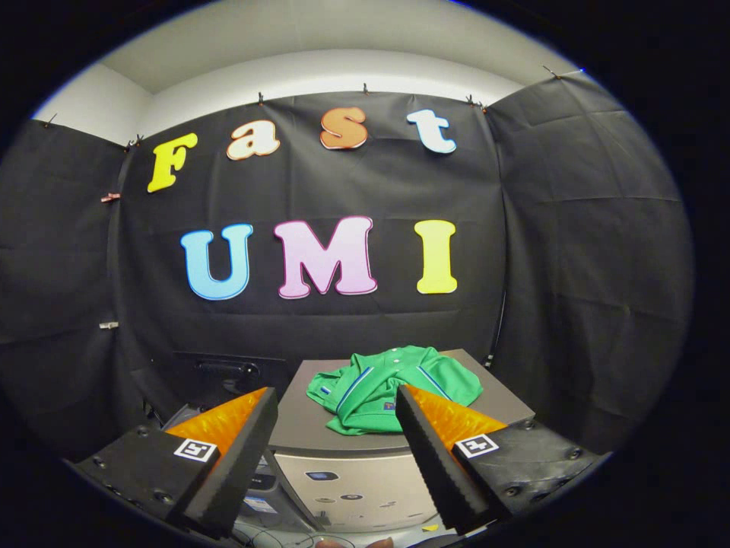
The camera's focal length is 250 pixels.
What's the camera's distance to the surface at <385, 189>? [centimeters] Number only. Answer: 88.4
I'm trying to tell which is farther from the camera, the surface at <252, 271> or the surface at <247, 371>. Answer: surface at <252, 271>
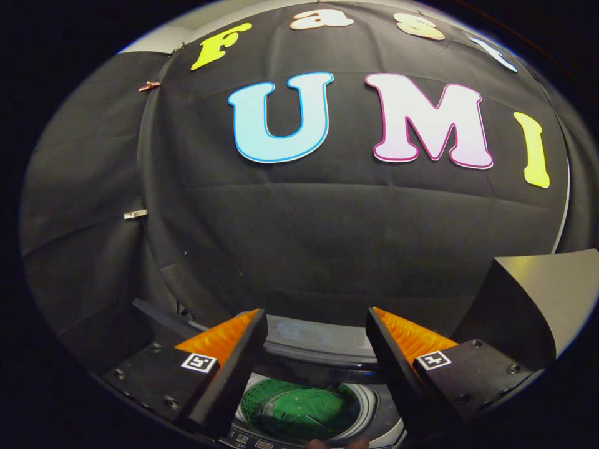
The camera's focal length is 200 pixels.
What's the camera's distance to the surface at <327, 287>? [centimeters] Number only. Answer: 60.0
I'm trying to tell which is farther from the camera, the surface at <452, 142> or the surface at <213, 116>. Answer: surface at <213, 116>
